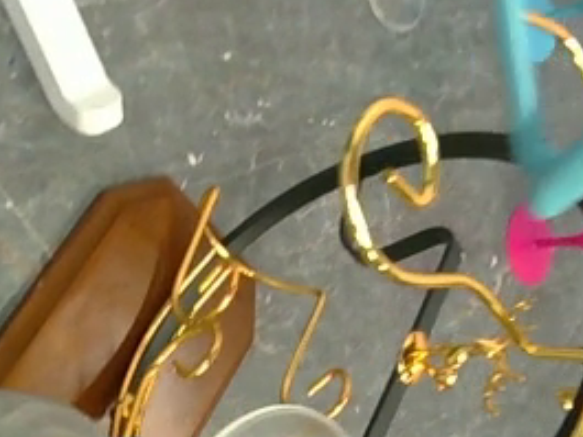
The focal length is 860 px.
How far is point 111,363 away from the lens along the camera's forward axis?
458mm

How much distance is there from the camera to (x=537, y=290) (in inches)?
31.78

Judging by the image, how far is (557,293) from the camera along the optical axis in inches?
32.67

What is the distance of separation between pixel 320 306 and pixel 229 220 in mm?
92

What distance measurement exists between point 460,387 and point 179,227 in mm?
324

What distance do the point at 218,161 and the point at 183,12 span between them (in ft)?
0.305

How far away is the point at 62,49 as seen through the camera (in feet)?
1.501

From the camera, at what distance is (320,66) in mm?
624

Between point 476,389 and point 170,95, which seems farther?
point 476,389

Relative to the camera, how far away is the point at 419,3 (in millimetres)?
712

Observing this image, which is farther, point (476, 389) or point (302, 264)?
point (476, 389)

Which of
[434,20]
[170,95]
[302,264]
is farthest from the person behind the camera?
[434,20]

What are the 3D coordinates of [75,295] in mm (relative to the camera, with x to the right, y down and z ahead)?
(-114, 41, 448)

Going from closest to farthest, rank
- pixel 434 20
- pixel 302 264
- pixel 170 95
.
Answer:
pixel 170 95 → pixel 302 264 → pixel 434 20

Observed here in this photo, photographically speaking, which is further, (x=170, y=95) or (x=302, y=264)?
(x=302, y=264)

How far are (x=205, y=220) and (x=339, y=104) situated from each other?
18.4 centimetres

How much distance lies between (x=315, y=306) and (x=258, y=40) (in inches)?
7.16

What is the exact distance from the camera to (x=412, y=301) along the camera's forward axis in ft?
2.215

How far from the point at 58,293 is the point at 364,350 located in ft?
0.860

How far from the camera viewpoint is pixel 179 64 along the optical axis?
537 millimetres

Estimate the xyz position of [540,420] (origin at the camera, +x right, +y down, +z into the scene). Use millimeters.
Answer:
(231, 189, 795)

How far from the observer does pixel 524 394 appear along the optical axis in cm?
78.0

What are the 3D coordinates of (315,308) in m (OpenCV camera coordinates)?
(0.016, 0.063, 0.590)
